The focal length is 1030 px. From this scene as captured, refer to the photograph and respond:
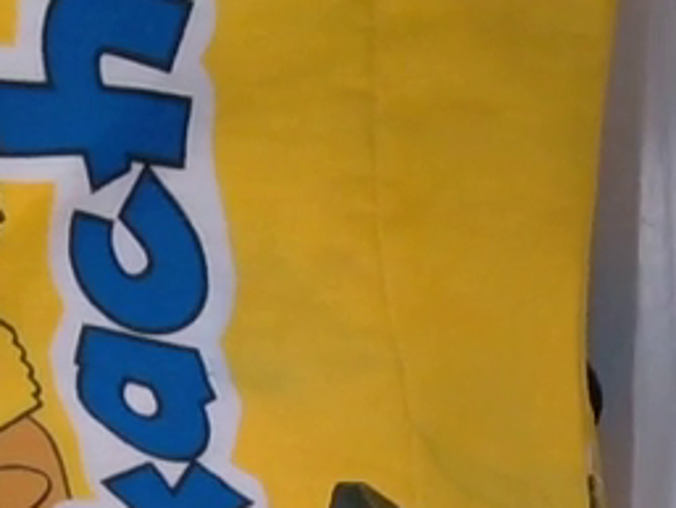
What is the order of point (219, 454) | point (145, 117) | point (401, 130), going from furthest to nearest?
point (219, 454)
point (145, 117)
point (401, 130)

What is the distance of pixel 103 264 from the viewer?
275 mm

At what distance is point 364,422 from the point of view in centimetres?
26.0

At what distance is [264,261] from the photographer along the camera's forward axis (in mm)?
253

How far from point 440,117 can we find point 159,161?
73 millimetres

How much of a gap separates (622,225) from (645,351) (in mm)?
28

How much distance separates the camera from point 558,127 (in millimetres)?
213

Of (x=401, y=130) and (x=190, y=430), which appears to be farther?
(x=190, y=430)

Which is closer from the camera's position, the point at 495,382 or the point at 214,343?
the point at 495,382

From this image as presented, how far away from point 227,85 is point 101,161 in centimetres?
4.5

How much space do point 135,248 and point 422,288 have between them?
0.078 m

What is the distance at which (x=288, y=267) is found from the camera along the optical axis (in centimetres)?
25.1

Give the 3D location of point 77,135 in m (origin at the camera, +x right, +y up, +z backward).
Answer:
(-0.068, 0.031, -0.265)

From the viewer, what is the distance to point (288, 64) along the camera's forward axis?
0.231 metres

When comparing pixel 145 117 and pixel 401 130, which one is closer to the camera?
pixel 401 130

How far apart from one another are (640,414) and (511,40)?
85 mm

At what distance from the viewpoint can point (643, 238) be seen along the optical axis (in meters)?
0.218

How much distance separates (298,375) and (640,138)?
0.099 m

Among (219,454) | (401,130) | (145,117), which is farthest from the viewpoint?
(219,454)

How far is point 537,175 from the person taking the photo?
0.716ft

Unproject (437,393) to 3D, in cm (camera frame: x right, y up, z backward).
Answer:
(2.3, -3.3, -24.8)

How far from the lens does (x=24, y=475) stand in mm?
329

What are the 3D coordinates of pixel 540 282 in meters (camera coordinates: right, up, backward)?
(0.041, -0.007, -0.226)
